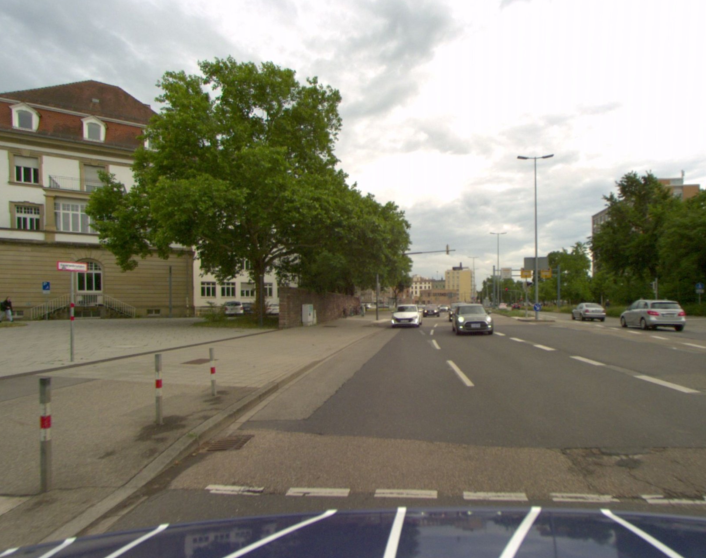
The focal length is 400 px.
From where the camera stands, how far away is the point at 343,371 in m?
9.82

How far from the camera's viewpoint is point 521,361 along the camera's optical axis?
33.0 feet

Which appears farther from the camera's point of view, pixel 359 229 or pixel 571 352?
pixel 359 229

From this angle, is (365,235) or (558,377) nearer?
(558,377)

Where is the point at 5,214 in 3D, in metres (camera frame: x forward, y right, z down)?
(35.99, -27.15, -4.85)

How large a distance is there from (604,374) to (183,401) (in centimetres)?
843

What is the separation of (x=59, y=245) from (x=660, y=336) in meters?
40.3

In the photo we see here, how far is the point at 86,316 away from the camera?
33.5 metres

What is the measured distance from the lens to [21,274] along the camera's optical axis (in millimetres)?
33218

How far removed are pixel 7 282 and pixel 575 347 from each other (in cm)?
3852

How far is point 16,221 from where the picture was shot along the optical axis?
36.3m

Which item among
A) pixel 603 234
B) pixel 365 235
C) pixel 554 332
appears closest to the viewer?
pixel 554 332

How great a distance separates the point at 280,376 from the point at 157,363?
12.7 feet

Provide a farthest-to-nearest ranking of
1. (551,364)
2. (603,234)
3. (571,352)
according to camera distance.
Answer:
1. (603,234)
2. (571,352)
3. (551,364)

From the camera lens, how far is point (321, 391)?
7771 mm

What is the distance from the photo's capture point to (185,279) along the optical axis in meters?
37.1

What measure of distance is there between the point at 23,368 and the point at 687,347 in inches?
734

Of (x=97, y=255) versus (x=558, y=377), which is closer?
(x=558, y=377)

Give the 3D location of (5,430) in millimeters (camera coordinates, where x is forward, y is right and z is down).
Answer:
(5483, -4319, 1940)

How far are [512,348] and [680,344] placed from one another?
6001 millimetres

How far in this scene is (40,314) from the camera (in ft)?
109

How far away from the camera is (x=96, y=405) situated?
661cm

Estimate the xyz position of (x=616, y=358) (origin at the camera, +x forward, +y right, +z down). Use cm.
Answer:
(990, 727, 216)
